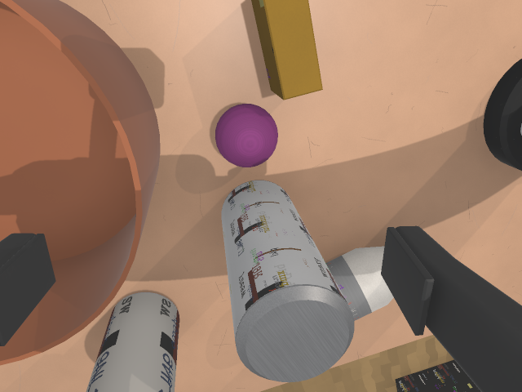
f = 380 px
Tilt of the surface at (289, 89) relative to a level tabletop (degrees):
0
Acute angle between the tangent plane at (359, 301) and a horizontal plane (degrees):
10
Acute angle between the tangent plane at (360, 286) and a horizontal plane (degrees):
34
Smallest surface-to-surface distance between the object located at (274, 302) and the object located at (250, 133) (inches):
0.7
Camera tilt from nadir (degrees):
24
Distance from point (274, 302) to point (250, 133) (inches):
4.1
